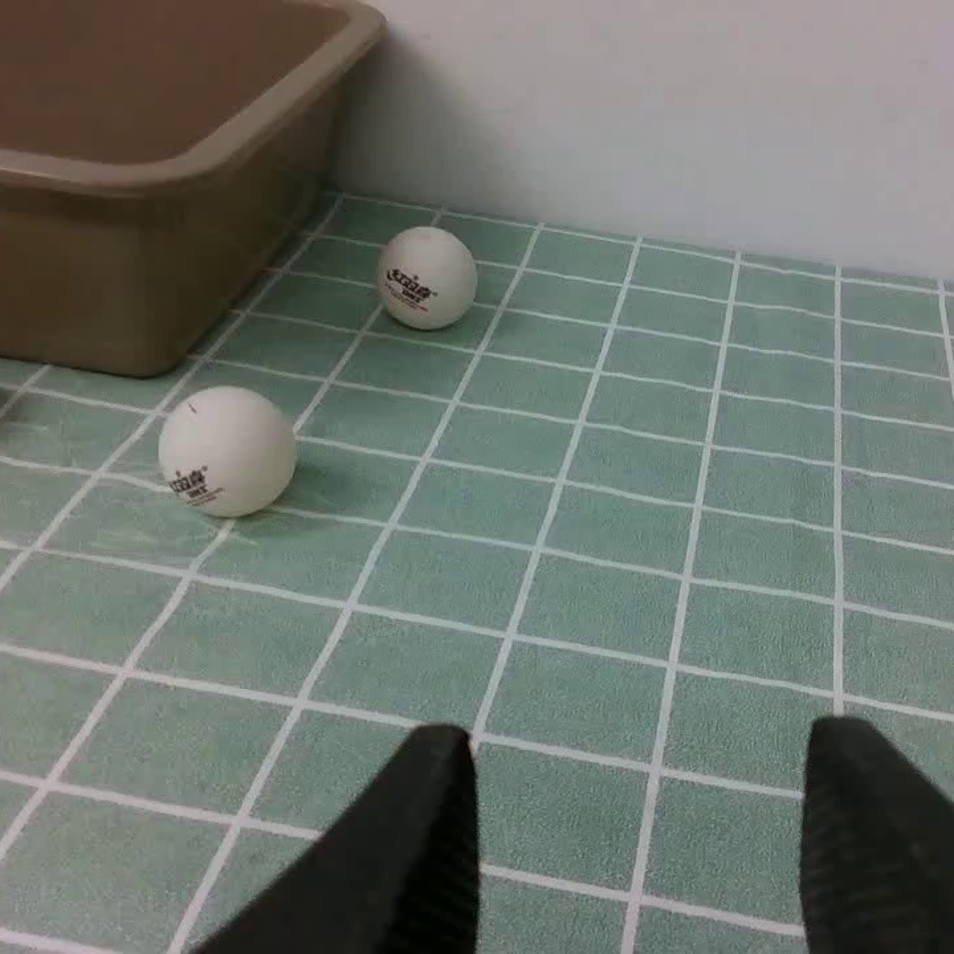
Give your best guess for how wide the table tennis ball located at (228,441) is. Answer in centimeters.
The breadth of the table tennis ball located at (228,441) is about 4.0cm.

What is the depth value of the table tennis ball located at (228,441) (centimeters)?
In camera coordinates, the table tennis ball located at (228,441) has a depth of 35.6cm.

